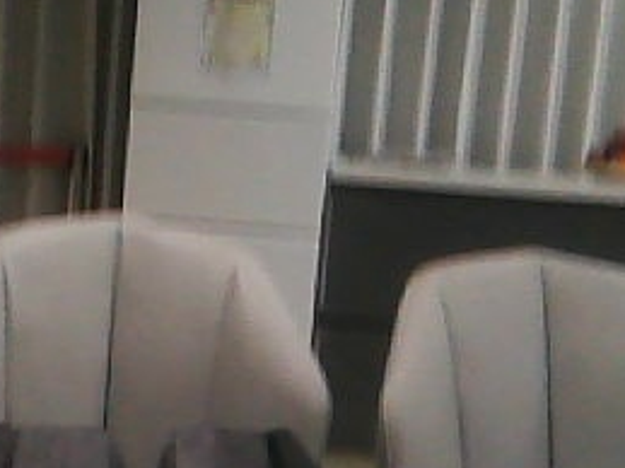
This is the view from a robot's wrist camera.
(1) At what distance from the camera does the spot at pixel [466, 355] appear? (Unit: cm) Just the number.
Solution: 141.6
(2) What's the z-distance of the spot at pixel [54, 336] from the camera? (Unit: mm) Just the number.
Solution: 1353
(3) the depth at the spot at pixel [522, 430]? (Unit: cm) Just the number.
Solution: 143.4
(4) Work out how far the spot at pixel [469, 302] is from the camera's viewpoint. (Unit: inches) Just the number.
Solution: 56.6
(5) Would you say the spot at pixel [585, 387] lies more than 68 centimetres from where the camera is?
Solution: yes
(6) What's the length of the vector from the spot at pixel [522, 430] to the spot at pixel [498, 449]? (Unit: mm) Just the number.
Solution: 40
